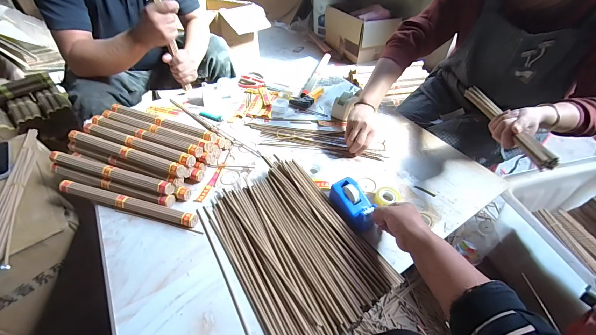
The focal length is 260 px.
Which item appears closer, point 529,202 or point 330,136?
point 330,136

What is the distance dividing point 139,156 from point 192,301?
32.9 cm

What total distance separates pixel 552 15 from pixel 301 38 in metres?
1.91

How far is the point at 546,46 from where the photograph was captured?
58.1cm

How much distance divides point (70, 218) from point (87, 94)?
39.6cm

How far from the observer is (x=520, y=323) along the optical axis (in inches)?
10.20

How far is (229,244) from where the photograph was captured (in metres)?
0.48

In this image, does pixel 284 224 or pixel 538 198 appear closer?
pixel 284 224

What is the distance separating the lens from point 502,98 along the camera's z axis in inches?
27.51

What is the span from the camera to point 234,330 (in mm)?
390

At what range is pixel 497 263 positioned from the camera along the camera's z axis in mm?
828

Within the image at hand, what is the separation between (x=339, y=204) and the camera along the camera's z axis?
0.51m

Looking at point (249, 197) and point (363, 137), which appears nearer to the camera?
point (249, 197)

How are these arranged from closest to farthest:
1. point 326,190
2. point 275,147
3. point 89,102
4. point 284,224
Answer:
1. point 284,224
2. point 326,190
3. point 275,147
4. point 89,102

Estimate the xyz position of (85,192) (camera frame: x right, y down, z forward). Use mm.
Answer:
(-446, 52, 546)

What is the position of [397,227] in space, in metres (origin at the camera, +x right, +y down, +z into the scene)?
(0.154, 0.092, 0.403)

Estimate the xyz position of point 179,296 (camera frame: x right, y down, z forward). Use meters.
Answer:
(-0.193, 0.209, 0.423)

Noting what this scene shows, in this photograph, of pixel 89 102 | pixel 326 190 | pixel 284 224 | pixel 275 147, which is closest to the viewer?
pixel 284 224

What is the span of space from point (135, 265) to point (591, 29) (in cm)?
101.3

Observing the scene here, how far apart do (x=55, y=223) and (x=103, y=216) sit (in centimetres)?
13.6

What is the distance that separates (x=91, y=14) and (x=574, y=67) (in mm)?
1285

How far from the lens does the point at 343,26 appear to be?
189.2 centimetres

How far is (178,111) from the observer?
2.522ft
